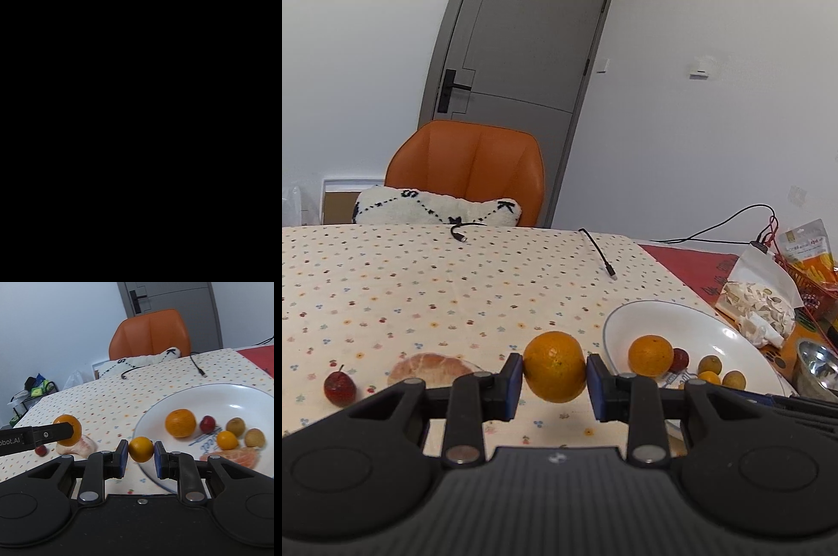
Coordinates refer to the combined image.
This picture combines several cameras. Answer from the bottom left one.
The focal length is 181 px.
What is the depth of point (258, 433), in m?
0.178
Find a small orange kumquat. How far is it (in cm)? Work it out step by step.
Pixel: (141, 449)
Endpoints: (141, 436), (141, 462)
Size in pixels = 462 - 436 = 26 px
Actual size ≈ 2.0 cm
Distance from the camera = focal length · actual size / size in pixels = 181 · 2.0 / 26 = 13.9 cm
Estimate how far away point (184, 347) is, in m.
0.815
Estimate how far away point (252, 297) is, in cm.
88.8
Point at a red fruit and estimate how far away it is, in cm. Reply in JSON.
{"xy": [208, 423], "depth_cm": 23.0}
